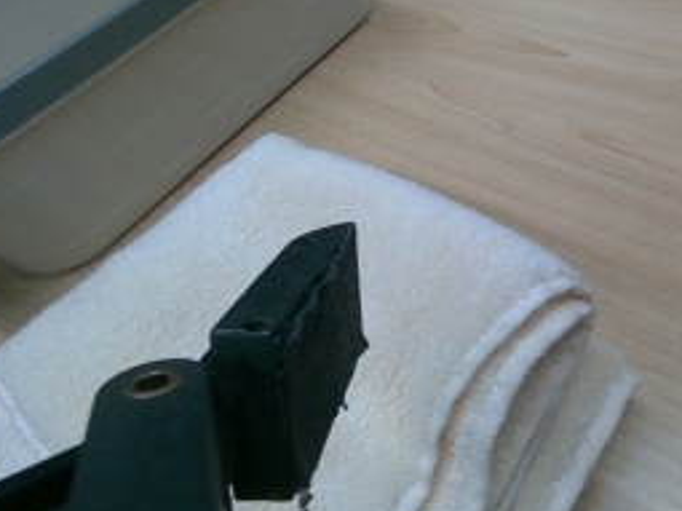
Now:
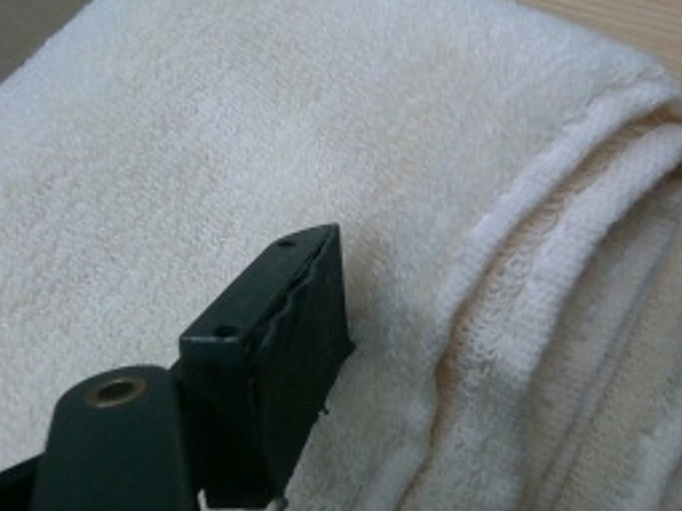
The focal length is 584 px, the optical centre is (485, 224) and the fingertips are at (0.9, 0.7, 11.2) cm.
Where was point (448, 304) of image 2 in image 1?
[451, 397]
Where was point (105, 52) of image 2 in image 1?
[224, 227]
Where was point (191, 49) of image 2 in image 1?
[279, 228]
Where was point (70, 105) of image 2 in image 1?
[202, 264]
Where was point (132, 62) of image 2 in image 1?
[242, 236]
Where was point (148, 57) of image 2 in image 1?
[252, 233]
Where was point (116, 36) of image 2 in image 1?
[231, 217]
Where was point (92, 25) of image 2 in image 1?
[212, 206]
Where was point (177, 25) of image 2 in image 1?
[271, 212]
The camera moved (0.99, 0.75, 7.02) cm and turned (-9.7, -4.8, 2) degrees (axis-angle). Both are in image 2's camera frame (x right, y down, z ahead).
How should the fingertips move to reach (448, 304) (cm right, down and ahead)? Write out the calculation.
In image 1: (451, 397)
Lens distortion: small
Corrected for the turn = (451, 397) rotated by (9.7, 4.8, -2) degrees = (505, 294)
Disparity in x = 505 - 448 = 57 px
Pixels from centre = 505 - 485 = 20 px
Depth = (focal length * move right - pixels from centre * move ahead) / disparity = (584 * 0.99 - 20 * 7.02) / 57 = (578.16 - 140.4) / 57 = 437.76 / 57 = 7.7 cm
Right of the camera = (x - centre x) * depth / focal length = (448 - 485) * 7.7 / 584 = -0.5 cm
Down from the camera = (y - centre y) * depth / focal length = (304 - 224) * 7.7 / 584 = 1.1 cm
Offset = (right, down, depth) - fingertips = (-0.5, 1.1, 7.7) - (0.9, 0.7, 11.2) = (-1.4, 0.4, -3.5) cm
Is that point where the fingertips would close? maybe
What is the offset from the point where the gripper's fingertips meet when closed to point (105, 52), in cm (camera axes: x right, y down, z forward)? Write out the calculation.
In image 1: (224, 227)
Lens distortion: small
Corrected for the turn = (224, 227) rotated by (9.7, 4.8, -2) degrees = (277, 137)
Disparity in x = 277 - 105 = 172 px
Pixels from centre = 277 - 485 = -208 px
Depth = (focal length * move right - pixels from centre * move ahead) / disparity = (584 * 0.99 - (-208) * 7.02) / 172 = (578.16 - (-1460.16)) / 172 = 2038.32 / 172 = 11.9 cm
Right of the camera = (x - centre x) * depth / focal length = (105 - 485) * 11.9 / 584 = -7.7 cm
Down from the camera = (y - centre y) * depth / focal length = (52 - 224) * 11.9 / 584 = -3.5 cm
Offset = (right, down, depth) - fingertips = (-7.7, -3.5, 11.9) - (0.9, 0.7, 11.2) = (-8.6, -4.2, 0.7) cm
Is that point where the fingertips would close? no
